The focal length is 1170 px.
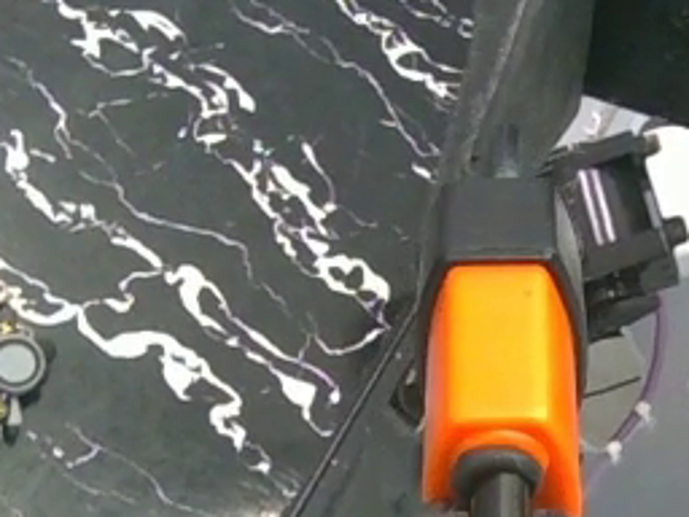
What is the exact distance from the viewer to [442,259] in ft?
0.494

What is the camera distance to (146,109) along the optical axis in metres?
0.635

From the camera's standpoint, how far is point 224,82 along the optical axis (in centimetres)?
66.2

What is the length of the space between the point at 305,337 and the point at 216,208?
8.1 cm

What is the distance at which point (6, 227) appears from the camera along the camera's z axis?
57.5 centimetres

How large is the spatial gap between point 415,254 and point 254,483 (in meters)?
0.171

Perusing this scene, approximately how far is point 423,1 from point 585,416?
0.281 meters

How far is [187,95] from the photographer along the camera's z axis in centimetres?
64.8

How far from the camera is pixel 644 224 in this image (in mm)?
549

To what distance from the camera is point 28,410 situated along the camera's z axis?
54.2 centimetres

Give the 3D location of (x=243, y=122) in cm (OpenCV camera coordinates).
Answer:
(-5.1, -7.2, 65.7)

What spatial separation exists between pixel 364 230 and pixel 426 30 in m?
0.154

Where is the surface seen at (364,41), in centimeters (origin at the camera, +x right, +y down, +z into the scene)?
(1.5, -12.8, 71.9)

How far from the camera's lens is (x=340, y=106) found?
2.264ft

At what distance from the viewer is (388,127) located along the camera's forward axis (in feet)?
2.296

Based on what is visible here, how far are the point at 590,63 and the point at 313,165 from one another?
0.421m

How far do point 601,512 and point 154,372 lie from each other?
0.865 ft

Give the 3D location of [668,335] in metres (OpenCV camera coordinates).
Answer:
(0.207, 0.048, 0.722)
